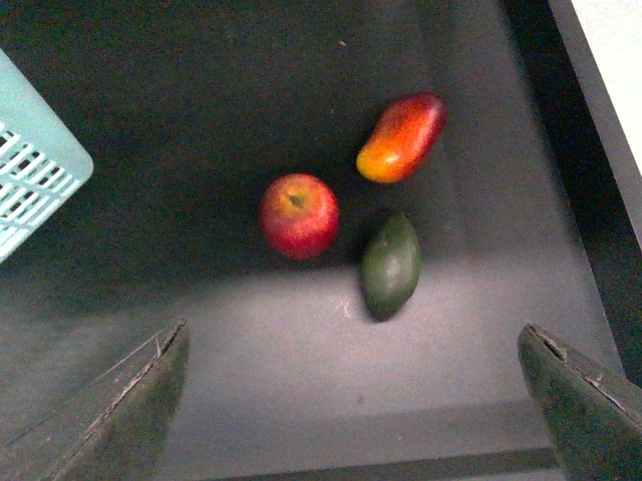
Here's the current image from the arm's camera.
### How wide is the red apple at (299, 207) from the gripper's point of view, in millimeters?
About 74 millimeters across.

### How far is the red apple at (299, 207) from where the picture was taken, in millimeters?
It's 360 millimeters away.

